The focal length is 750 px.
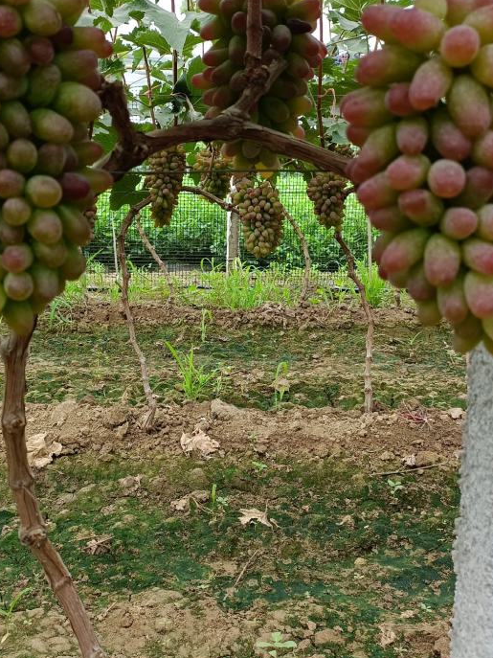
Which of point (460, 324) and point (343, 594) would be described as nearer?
point (460, 324)

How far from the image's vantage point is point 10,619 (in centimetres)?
196

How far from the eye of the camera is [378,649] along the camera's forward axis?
1852 mm

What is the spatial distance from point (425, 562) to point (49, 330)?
3.20 meters

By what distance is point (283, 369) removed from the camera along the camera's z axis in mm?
3955

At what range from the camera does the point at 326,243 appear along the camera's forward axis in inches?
352

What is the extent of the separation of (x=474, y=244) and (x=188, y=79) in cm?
205

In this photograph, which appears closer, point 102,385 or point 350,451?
point 350,451

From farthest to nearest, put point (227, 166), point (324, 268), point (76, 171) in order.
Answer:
point (324, 268) → point (227, 166) → point (76, 171)

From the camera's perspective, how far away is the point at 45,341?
183 inches

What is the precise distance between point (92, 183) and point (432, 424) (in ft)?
9.42

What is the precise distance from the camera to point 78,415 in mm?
3202

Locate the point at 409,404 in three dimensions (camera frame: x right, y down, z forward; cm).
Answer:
(74, 34, 350)

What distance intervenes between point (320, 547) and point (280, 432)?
2.40 ft

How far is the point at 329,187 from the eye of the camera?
8.68ft

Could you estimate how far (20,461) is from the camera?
2.65 ft

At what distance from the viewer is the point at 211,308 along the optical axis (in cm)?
537

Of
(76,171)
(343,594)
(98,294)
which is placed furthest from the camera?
(98,294)

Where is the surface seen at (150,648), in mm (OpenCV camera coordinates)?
(-227, 750, 1840)

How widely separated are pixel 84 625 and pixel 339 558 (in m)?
1.45

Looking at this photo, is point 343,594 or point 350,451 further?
point 350,451

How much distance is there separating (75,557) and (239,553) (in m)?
0.48

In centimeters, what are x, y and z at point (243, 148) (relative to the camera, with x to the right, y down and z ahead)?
(0, -19, 77)
